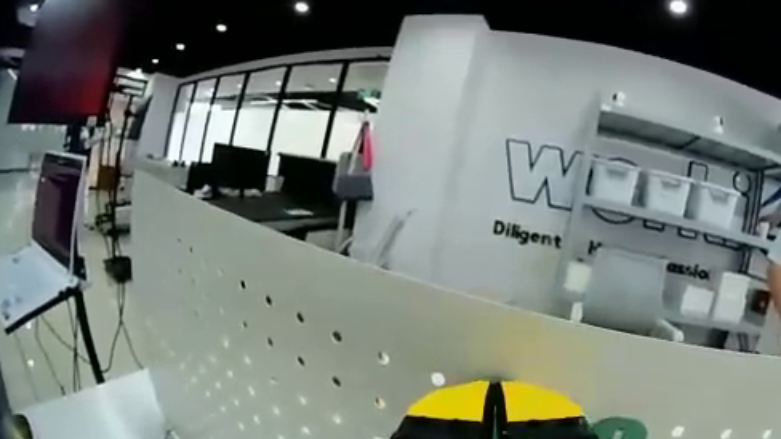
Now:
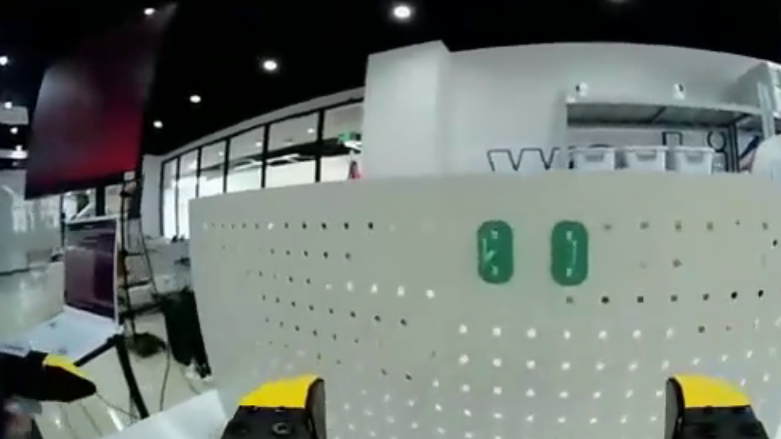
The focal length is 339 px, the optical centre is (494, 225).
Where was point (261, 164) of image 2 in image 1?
[277, 103]
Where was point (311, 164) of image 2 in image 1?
[326, 113]
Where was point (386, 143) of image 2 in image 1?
[405, 109]
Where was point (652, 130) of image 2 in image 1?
[680, 157]
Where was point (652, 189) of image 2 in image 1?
[762, 386]
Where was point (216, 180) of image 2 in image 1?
[229, 112]
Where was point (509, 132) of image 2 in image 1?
[534, 123]
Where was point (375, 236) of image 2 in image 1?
[305, 335]
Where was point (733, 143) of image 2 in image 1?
[758, 189]
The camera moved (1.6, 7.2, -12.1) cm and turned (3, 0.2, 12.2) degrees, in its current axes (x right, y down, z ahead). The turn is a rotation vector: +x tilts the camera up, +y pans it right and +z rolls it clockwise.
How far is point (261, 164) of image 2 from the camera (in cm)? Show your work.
Same point in image 1: (277, 103)
Lens distortion: too large to triangulate
Depth ≈ 380.7 cm
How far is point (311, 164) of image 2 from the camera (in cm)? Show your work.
Same point in image 1: (326, 113)
Lens distortion: too large to triangulate
Depth ≈ 361.1 cm
